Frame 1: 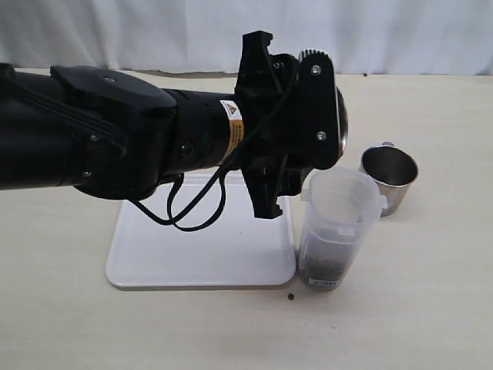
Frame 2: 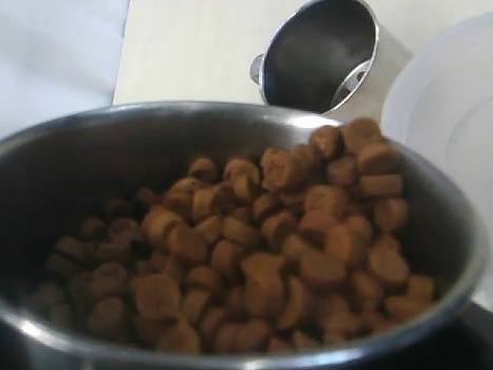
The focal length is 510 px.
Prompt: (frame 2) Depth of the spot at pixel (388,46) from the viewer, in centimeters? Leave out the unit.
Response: 29.2

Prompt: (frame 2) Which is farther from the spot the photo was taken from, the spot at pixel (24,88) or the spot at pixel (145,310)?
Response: spot at pixel (24,88)

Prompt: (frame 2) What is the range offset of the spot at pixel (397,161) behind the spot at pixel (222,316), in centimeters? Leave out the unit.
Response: 3.2

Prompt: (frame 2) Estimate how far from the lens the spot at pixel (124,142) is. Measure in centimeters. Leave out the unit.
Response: 13.5

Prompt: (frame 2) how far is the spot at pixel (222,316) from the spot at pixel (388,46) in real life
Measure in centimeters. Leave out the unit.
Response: 24.3

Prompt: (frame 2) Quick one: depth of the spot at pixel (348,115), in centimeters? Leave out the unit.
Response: 29.5

